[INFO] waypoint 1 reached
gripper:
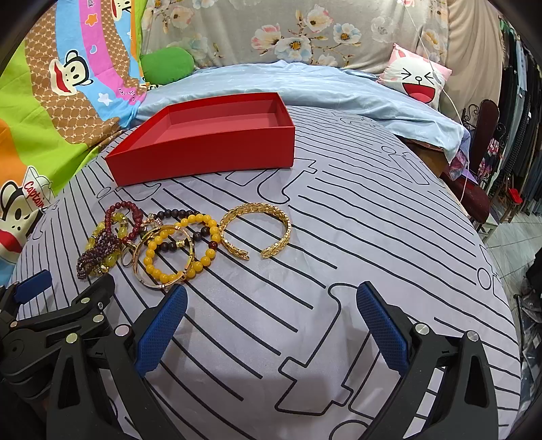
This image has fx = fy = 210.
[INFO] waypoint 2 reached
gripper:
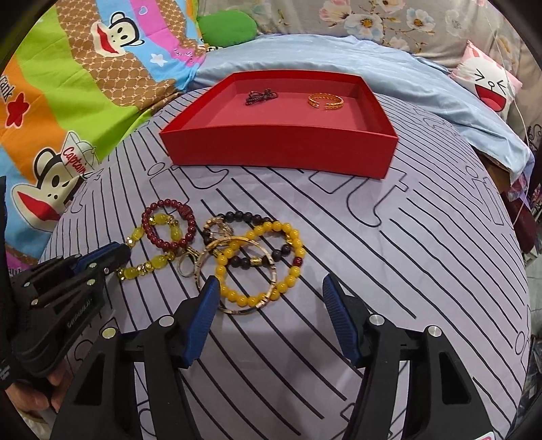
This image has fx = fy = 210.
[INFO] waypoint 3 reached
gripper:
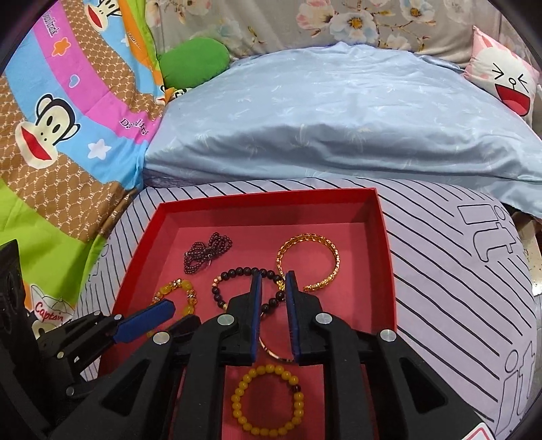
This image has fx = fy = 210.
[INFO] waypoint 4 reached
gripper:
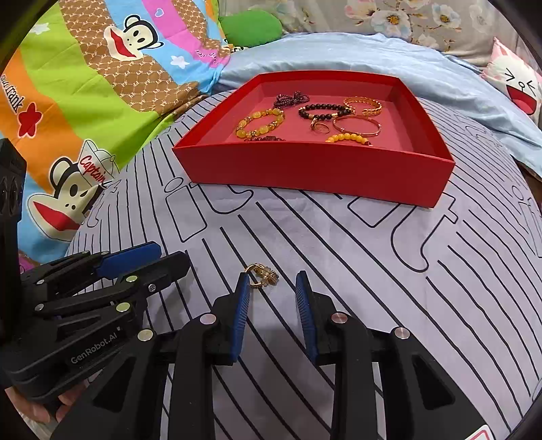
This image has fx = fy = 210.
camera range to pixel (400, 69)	298 millimeters.
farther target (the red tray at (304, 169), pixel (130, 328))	The red tray at (304, 169).
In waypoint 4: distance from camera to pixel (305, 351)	106 millimeters.
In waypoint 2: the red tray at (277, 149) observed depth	181 millimeters.
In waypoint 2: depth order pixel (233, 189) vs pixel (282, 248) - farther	Pixel (233, 189).
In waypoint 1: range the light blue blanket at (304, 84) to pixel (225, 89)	243 millimeters.
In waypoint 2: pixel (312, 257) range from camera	149 millimeters.
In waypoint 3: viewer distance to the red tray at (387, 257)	129 millimeters.
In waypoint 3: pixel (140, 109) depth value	458 millimeters.
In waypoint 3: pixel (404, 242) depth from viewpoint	174 millimeters.
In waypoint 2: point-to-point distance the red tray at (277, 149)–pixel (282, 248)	91 millimeters.
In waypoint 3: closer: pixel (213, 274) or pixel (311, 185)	Pixel (213, 274).
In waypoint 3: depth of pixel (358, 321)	146 millimeters.
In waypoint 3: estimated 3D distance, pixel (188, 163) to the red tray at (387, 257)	372 millimeters.
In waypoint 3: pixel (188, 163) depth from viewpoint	372 millimeters.
